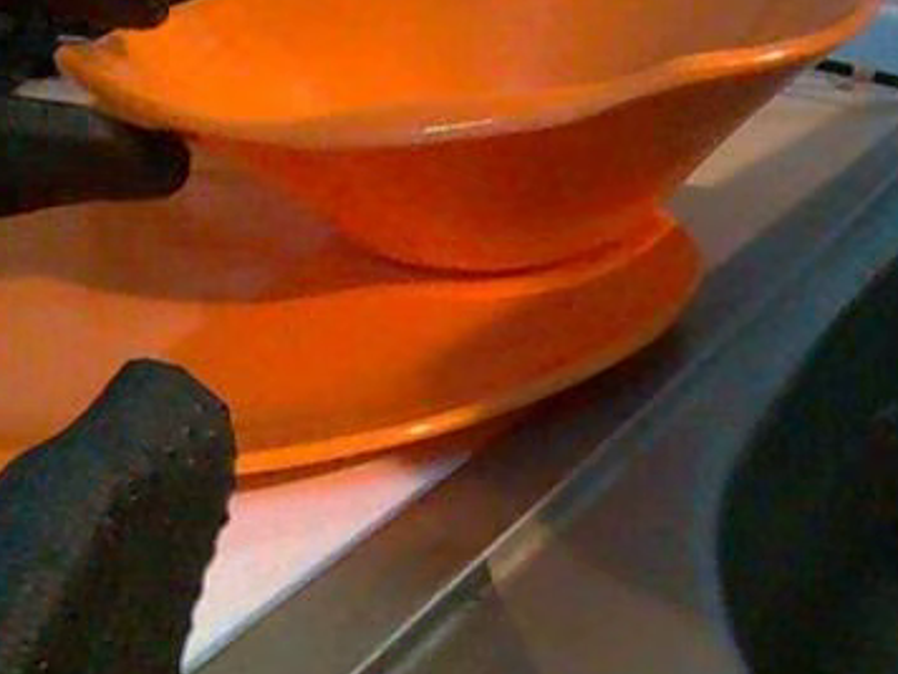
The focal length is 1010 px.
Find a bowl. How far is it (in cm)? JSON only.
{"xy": [470, 69], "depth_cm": 33.8}
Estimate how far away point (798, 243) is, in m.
0.31
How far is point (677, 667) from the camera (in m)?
0.15
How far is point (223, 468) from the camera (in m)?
0.10
